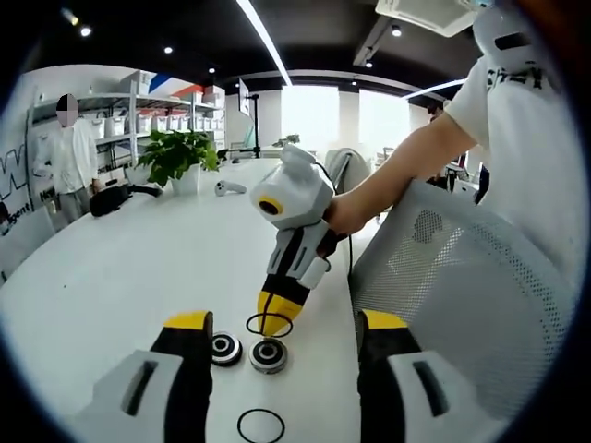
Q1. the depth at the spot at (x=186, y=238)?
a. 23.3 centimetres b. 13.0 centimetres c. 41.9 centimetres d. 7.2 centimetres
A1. c.

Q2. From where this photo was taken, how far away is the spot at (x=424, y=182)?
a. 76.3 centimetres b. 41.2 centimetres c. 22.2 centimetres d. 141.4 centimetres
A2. c.

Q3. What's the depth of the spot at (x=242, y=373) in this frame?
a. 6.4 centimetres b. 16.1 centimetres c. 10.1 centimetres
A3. b.

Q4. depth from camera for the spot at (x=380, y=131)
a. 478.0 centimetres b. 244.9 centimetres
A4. a.

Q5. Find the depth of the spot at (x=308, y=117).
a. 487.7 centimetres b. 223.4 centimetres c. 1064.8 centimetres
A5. a.

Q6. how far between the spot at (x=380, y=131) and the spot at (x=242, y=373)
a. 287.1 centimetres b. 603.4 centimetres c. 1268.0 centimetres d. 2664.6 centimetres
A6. b.

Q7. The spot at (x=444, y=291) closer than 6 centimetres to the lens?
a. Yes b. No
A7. b.

